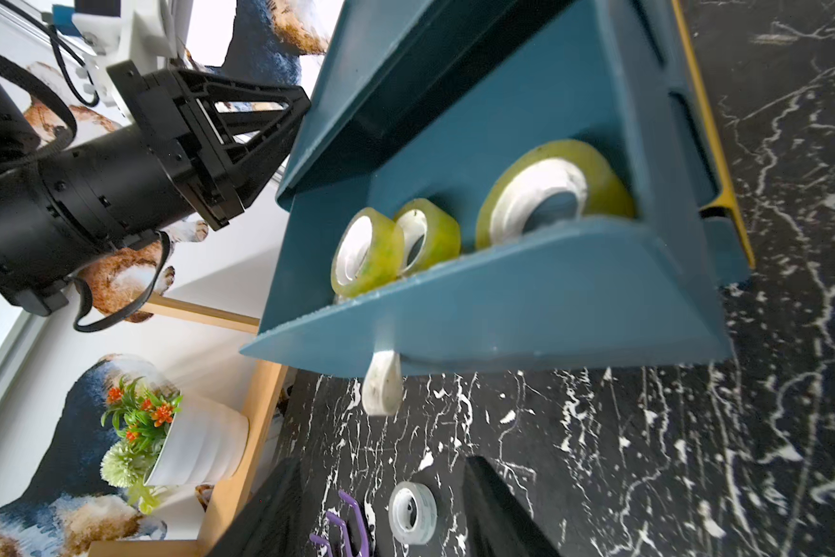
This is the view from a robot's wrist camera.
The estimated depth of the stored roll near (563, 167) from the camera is one hundred seven millimetres.
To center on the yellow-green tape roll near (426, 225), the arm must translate right.
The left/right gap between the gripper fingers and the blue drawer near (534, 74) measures seventy-one millimetres right.
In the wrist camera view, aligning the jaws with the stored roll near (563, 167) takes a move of fifty-nine millimetres right and seventy-four millimetres up.
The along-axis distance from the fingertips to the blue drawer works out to one hundred eighteen millimetres.
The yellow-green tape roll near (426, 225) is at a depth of one hundred fifty-five millimetres.
